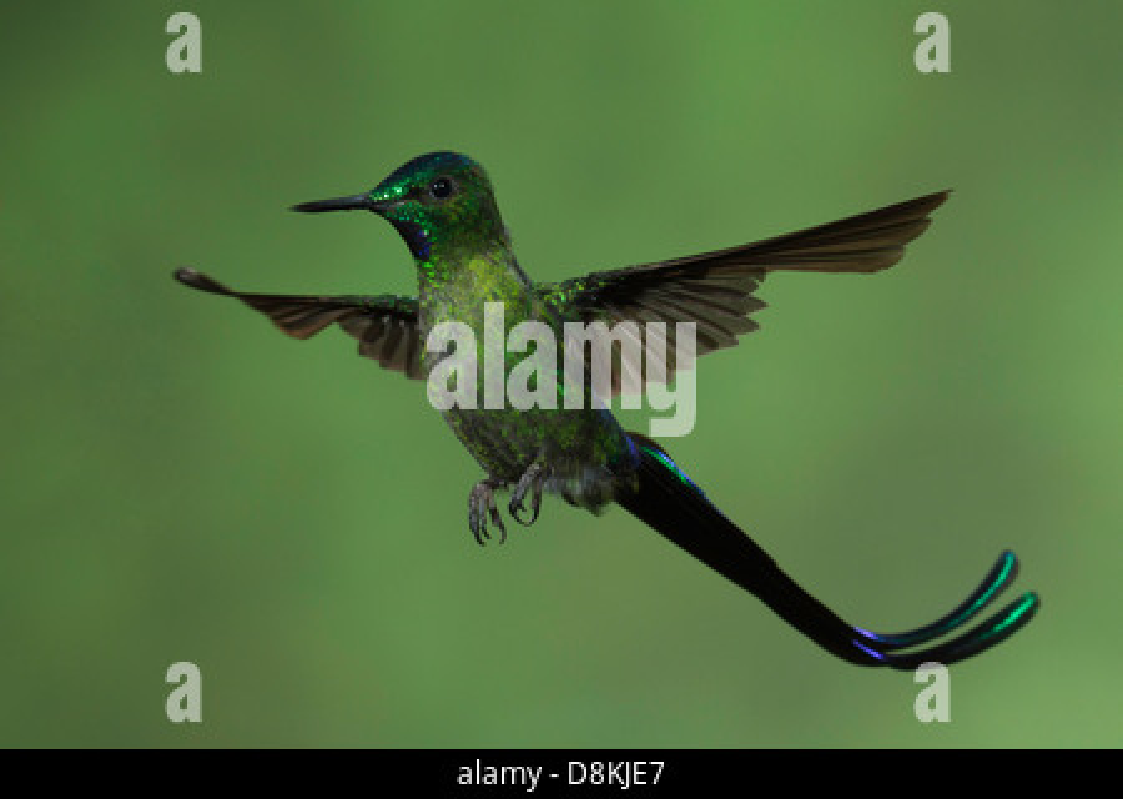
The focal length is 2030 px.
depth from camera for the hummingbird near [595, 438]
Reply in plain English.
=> The hummingbird near [595, 438] appears at a camera distance of 0.346 m.
